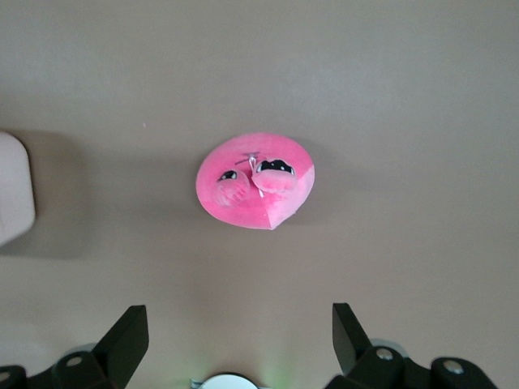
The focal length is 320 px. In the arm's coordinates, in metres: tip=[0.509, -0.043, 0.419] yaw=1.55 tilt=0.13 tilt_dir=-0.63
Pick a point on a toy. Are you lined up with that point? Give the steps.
Toy: at (255, 180)
Spot straight below the gripper: (266, 196)
Gap right in the picture ≈ -0.014 m
Gap up in the picture ≈ 0.025 m
Picture right, in the arm's axes = (cos(yaw), sin(yaw)) = (cos(1.55), sin(1.55)) = (0.021, 1.000)
Picture up, in the arm's axes = (-sin(yaw), cos(yaw)) = (-1.000, 0.021)
Move = gap right × picture right + gap up × picture up = -0.014 × (0.021, 1.000) + 0.025 × (-1.000, 0.021) = (-0.025, -0.013) m
Target = tip + move = (0.509, -0.043) + (-0.025, -0.013) = (0.484, -0.056) m
Length of the move = √((-0.025)² + (-0.013)²) = 0.028 m
Lined up (within 0.02 m)? 0.028 ≥ 0.02, so no
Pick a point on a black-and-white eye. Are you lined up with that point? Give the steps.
Black-and-white eye: at (268, 165)
Spot straight below the gripper: (266, 196)
Gap right in the picture ≈ 0.002 m
Gap up in the picture ≈ 0.042 m
Picture right, in the arm's axes = (cos(yaw), sin(yaw)) = (cos(1.55), sin(1.55)) = (0.021, 1.000)
Picture up, in the arm's axes = (-sin(yaw), cos(yaw)) = (-1.000, 0.021)
Move = gap right × picture right + gap up × picture up = 0.002 × (0.021, 1.000) + 0.042 × (-1.000, 0.021) = (-0.042, 0.003) m
Target = tip + move = (0.509, -0.043) + (-0.042, 0.003) = (0.467, -0.040) m
Length of the move = √((-0.042)² + 0.003²) = 0.042 m
Lined up (within 0.02 m)? 0.042 ≥ 0.02, so no
